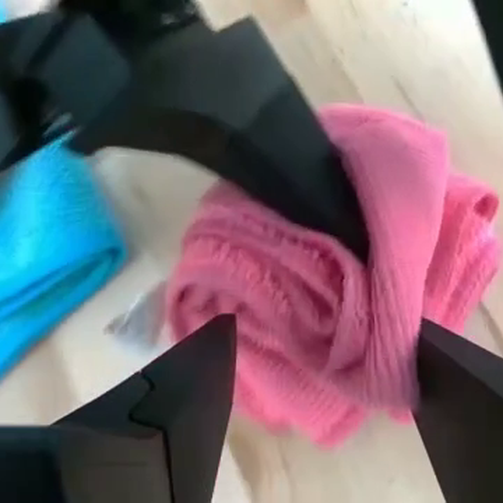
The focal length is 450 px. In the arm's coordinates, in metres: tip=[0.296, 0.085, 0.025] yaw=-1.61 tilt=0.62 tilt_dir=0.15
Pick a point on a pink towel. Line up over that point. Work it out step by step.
Pink towel: pixel (376, 280)
Spot straight below the gripper: (324, 330)
Error right in the image ≈ 0.013 m
Error up in the image ≈ 0.011 m
Image right, in the arm's axes = (cos(yaw), sin(yaw)) = (cos(-1.61), sin(-1.61)) = (-0.039, -0.999)
Image up, in the arm's axes = (-sin(yaw), cos(yaw)) = (0.999, -0.039)
Move = error right × image right + error up × image up = 0.013 × (-0.039, -0.999) + 0.011 × (0.999, -0.039) = (0.010, -0.013) m
Goal = tip + move = (0.296, 0.085) + (0.010, -0.013) = (0.306, 0.072) m
Distance to move = √(0.010² + (-0.013)²) = 0.016 m
Lined up before the move (within 0.02 m)? 0.016 < 0.02, so yes
